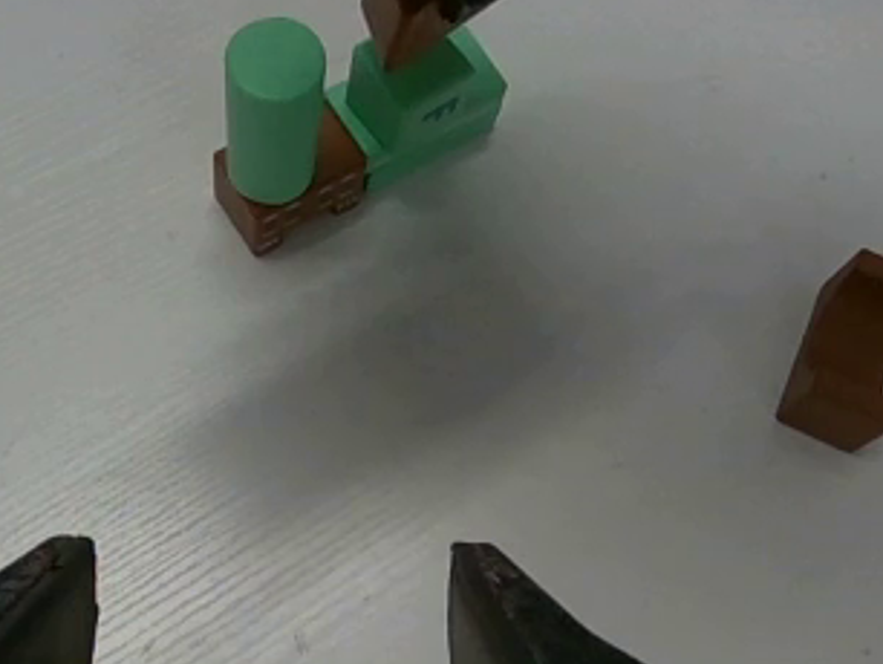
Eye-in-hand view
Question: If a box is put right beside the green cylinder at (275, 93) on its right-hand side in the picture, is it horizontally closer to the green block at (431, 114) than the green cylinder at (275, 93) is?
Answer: Yes

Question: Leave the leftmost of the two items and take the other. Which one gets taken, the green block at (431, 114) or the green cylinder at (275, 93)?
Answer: The green block

